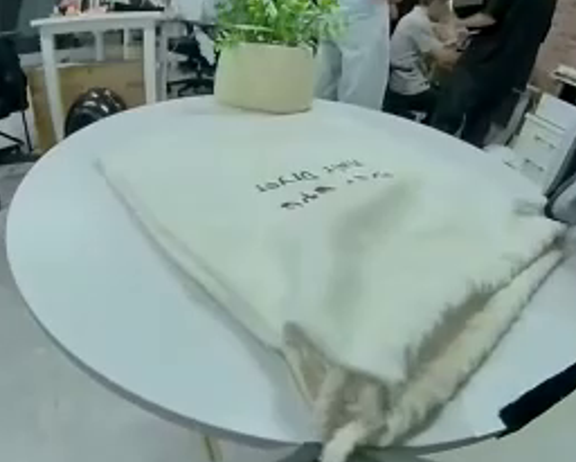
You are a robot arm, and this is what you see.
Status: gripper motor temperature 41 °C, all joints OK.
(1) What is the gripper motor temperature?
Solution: 41 °C
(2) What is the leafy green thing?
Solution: A potted plant
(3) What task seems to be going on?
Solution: The robot seems to be handling a cloth drawstring bag on a round table.
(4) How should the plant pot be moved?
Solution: Grip the pot, keep it upright
(5) Camera distance of the bag @ (x=325, y=237)?
Solution: 165 millimetres
(6) Which one is less deep in the scene, the surface at (x=505, y=276) or the surface at (x=435, y=226)?
Solution: the surface at (x=505, y=276)
(7) Find the depth of the surface at (x=347, y=343).
Solution: 115 millimetres
(8) Range to the surface at (x=408, y=280)?
Solution: 143 millimetres
